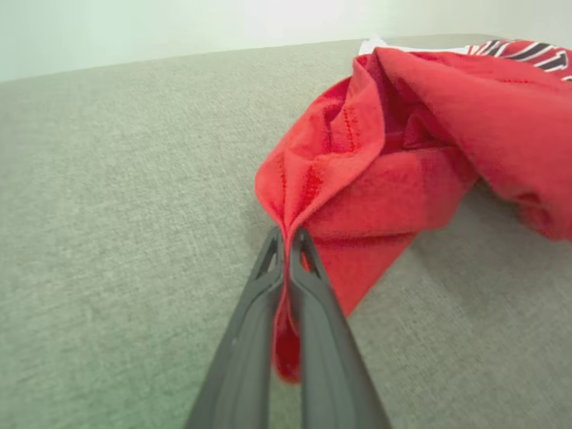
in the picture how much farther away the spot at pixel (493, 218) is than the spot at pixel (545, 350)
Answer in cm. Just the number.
4.4
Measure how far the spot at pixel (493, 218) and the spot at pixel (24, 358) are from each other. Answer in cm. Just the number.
21.4
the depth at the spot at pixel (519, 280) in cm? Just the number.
13.2
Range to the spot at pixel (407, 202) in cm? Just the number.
12.8
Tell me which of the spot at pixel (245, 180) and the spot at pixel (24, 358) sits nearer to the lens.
spot at pixel (24, 358)
